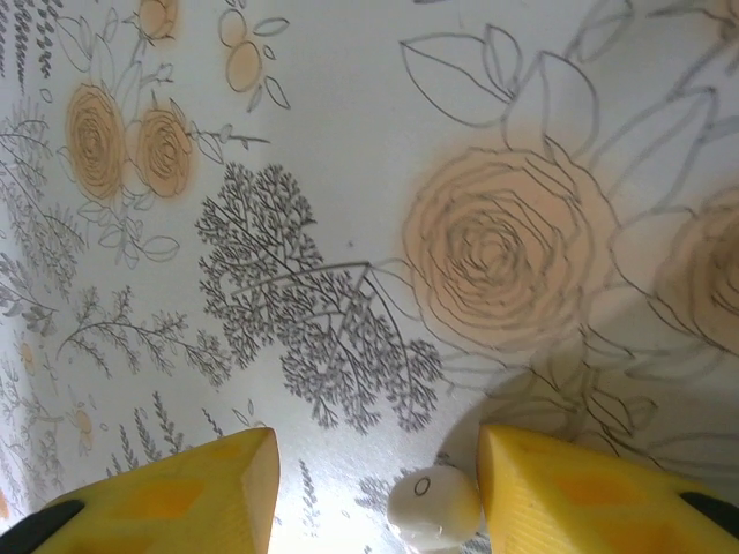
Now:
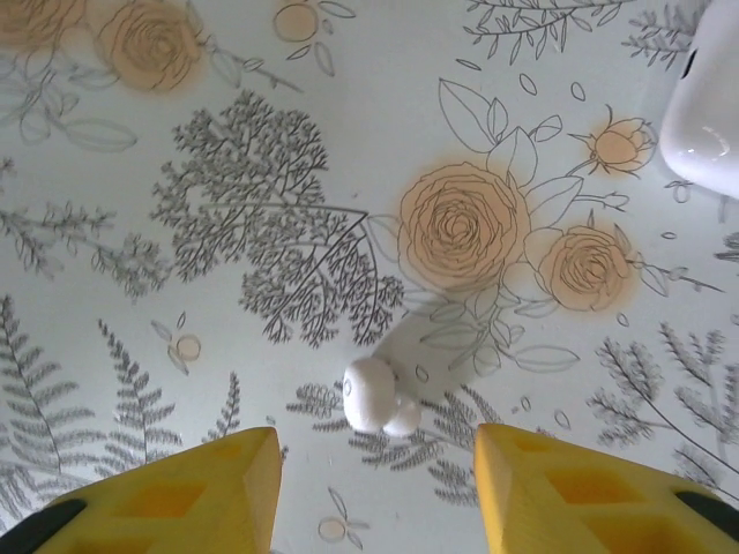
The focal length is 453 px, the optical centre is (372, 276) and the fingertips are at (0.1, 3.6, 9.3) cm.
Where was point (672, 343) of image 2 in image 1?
out of view
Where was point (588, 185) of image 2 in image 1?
[731, 96]
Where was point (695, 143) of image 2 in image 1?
out of view
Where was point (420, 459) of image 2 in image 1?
out of view
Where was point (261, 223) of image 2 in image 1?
[278, 300]
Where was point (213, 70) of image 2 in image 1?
[202, 155]
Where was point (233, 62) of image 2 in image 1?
[212, 139]
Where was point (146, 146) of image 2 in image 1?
[185, 246]
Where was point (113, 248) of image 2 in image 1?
[193, 345]
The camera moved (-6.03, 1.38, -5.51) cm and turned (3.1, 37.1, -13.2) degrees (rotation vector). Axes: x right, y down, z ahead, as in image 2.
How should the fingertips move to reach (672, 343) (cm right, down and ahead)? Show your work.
Match in image 1: out of view, so can't triangulate
Depth by eye ≈ 14.3 cm
Right of the camera = (x - centre x) * depth / focal length = (672 - 372) * 14.3 / 453 = 9.5 cm
Down from the camera = (y - centre y) * depth / focal length = (343 - 276) * 14.3 / 453 = 2.1 cm
From the fingertips = (right, down, depth) - fingertips = (9.5, 2.1, 14.3) - (0.1, 3.6, 9.3) = (9.4, -1.5, 5.0) cm
Would the fingertips close on that exact spot? no
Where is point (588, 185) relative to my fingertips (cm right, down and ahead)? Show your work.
Match in image 1: (731, 96)
Lens distortion: small
Corrected for the turn = (731, 96) rotated by (-3.1, -37.1, 13.2) degrees = (402, 198)
Shift in x = 402 - 588 = -186 px
Pixels from centre = 402 - 372 = 30 px
Depth = (focal length * move right - pixels from centre * move ahead) / shift = (453 * (-6.03) - 30 * (-5.51)) / (-186) = (-2731.59 - (-165.3)) / (-186) = -2566.29 / (-186) = 13.8 cm
Right of the camera = (x - centre x) * depth / focal length = (588 - 372) * 13.8 / 453 = 6.6 cm
Down from the camera = (y - centre y) * depth / focal length = (185 - 276) * 13.8 / 453 = -2.8 cm
From the fingertips = (right, down, depth) - fingertips = (6.6, -2.8, 13.8) - (0.1, 3.6, 9.3) = (6.5, -6.4, 4.5) cm
Would the fingertips close on that exact spot? no
